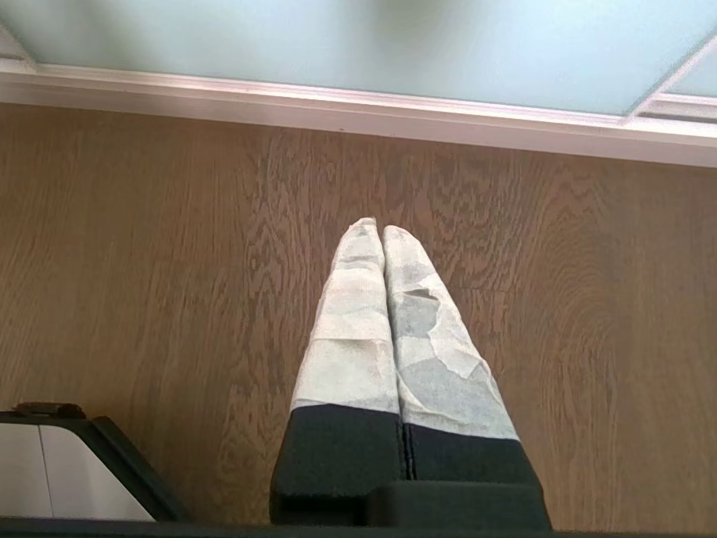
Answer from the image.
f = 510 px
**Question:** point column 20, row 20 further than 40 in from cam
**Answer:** No.

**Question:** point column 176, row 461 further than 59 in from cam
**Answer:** No.

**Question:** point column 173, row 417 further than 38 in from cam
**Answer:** No.

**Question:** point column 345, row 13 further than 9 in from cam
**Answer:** Yes.

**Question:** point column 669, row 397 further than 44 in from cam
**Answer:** No.

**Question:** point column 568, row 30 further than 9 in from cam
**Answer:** Yes.

